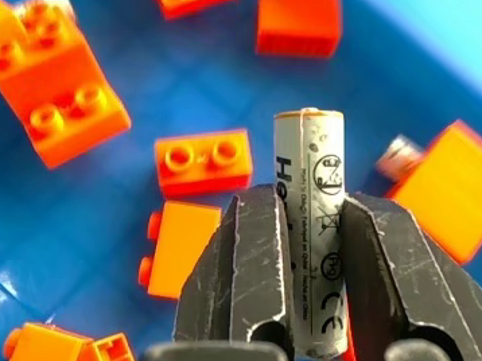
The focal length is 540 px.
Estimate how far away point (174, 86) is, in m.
0.208
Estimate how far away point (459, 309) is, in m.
0.067
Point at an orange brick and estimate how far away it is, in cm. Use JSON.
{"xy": [462, 187], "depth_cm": 17.7}
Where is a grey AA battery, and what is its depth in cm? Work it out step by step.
Location: (310, 134)
Opposite edges: (309, 108), (312, 356)
Span in the image = sqrt((312 - 309)^2 + (356 - 108)^2) = 248 px
Physical span ≈ 4.7 cm
Distance from the camera = focal length * physical span / span in the image = 540 * 4.7 / 248 = 10.2 cm
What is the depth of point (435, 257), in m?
0.078
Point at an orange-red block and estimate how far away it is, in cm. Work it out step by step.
Location: (298, 19)
Opposite edges: (257, 18), (340, 23)
Span in the image = sqrt((340 - 257)^2 + (23 - 18)^2) = 83 px
Physical span ≈ 3.3 cm
Distance from the camera = focal length * physical span / span in the image = 540 * 3.3 / 83 = 21.5 cm
